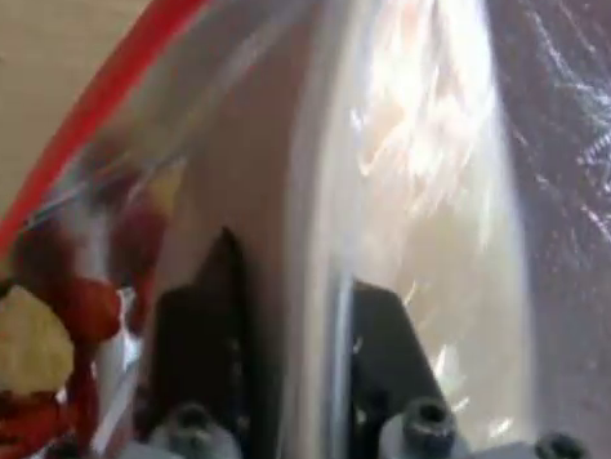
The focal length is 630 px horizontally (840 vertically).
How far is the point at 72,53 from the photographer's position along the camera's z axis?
1.501ft

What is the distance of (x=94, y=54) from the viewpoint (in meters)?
0.472

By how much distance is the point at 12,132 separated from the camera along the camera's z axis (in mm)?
391

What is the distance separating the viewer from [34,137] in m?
0.401
